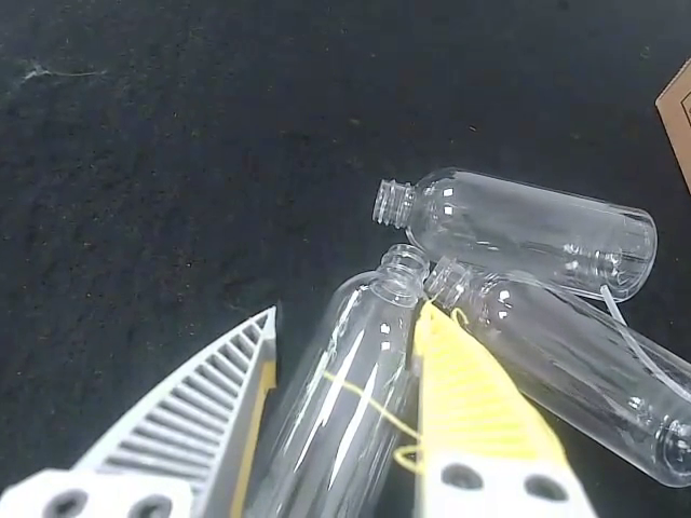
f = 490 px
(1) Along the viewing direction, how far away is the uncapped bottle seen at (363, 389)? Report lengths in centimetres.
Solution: Approximately 14.7cm.
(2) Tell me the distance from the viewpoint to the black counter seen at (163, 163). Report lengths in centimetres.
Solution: Around 23.5cm.
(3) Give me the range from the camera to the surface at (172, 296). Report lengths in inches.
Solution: Close to 7.9in.
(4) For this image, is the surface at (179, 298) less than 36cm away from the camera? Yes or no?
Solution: yes
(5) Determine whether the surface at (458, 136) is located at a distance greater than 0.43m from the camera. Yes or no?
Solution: no
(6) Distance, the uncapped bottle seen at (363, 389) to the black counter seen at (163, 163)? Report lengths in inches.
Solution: Looks like 5.9in.
